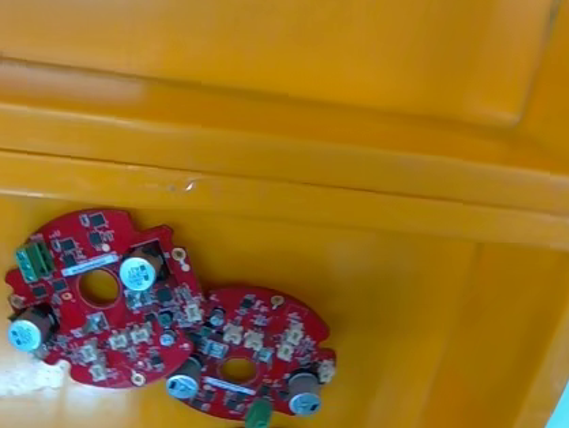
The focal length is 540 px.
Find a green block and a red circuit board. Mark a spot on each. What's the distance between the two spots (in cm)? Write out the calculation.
Green block: at (259, 416), depth: about 28.6 cm
Red circuit board: at (127, 341), depth: about 25.2 cm
Gap in the image plane: about 7.9 cm
Depth gap = 28.6 - 25.2 = 3.4 cm
Straight-line distance = sqrt(gap in the image plane^2 + depth gap^2) = sqrt(7.9^2 + 3.4^2) = 8.6 cm
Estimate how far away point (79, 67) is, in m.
0.22
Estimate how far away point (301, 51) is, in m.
0.23
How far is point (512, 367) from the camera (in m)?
0.26
